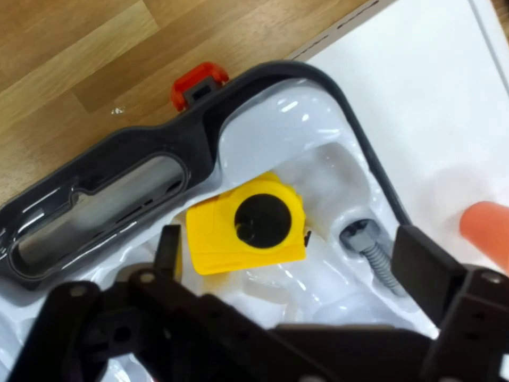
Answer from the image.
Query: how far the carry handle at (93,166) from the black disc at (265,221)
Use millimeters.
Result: 89 mm
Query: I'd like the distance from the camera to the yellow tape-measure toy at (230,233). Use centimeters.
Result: 19.7 cm
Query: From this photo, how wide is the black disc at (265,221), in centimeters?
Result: 3.0 cm
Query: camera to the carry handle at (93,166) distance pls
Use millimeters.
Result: 187 mm
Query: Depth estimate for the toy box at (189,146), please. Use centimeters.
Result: 18.8 cm
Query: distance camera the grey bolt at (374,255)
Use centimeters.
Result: 20.9 cm
